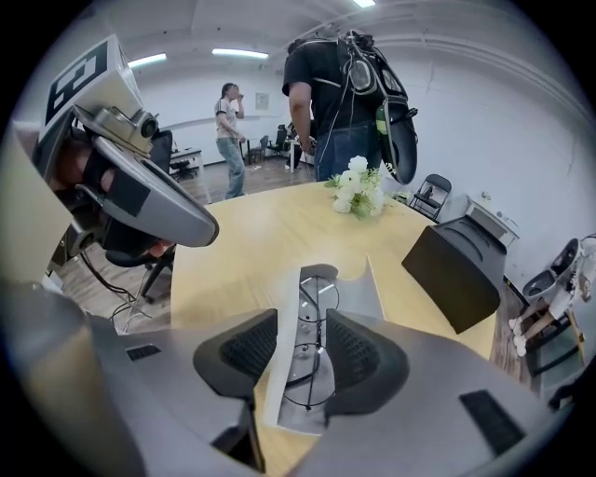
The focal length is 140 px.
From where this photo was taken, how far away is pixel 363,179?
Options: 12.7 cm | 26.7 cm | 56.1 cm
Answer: 26.7 cm
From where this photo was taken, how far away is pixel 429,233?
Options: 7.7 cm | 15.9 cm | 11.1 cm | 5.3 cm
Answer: 15.9 cm
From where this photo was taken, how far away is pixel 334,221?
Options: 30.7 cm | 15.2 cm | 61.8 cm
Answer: 30.7 cm
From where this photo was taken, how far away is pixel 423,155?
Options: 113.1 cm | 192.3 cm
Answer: 192.3 cm
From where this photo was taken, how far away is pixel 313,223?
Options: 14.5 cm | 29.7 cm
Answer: 29.7 cm
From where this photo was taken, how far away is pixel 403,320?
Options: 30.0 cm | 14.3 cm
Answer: 14.3 cm
